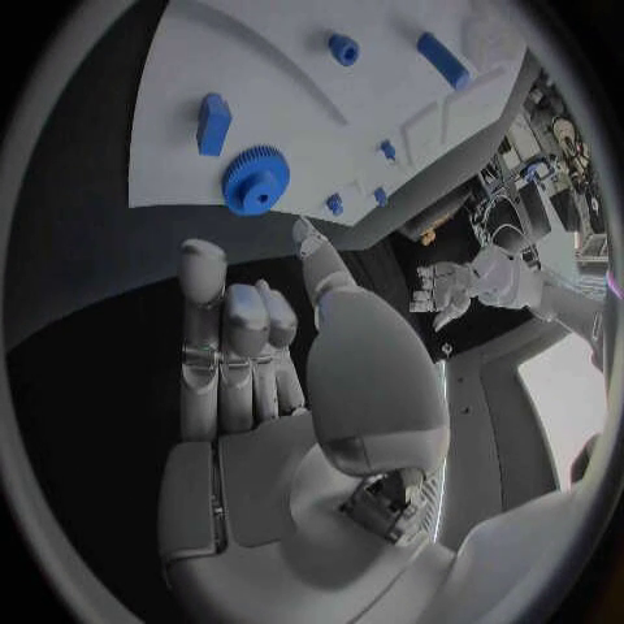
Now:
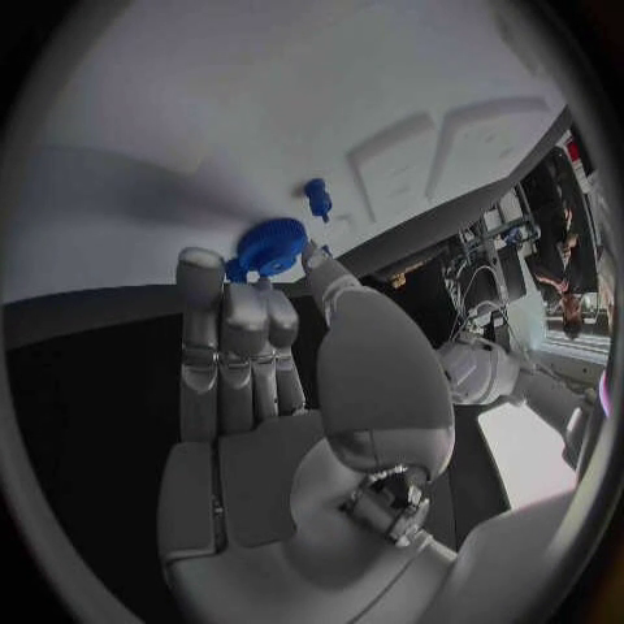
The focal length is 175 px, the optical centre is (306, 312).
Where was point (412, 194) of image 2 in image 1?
[433, 143]
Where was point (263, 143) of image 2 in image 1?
[371, 124]
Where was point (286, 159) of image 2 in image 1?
[377, 131]
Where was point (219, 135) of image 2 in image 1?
[359, 120]
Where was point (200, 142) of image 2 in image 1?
[352, 121]
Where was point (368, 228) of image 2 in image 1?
[406, 171]
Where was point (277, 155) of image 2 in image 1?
[374, 129]
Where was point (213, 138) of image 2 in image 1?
[357, 120]
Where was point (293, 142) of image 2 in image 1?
[381, 124]
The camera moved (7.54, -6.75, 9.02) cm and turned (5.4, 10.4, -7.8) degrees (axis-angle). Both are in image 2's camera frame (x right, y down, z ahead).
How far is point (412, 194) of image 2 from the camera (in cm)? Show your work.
Same point in image 1: (433, 143)
Lens distortion: too large to triangulate
Depth by eye ≈ 13.2 cm
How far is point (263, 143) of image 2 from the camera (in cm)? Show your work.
Same point in image 1: (371, 124)
Lens distortion: too large to triangulate
Depth by eye ≈ 6.1 cm
